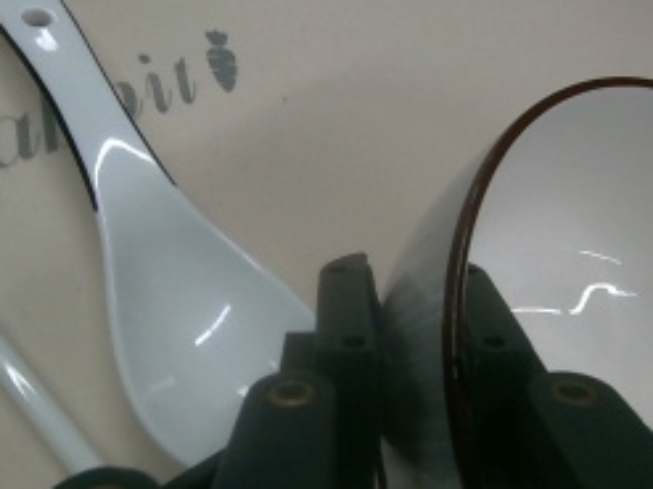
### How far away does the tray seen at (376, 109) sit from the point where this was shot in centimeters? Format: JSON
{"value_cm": 18.4}

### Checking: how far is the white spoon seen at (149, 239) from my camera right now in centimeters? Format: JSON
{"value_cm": 13.3}

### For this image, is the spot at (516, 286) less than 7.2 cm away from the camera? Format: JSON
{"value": false}

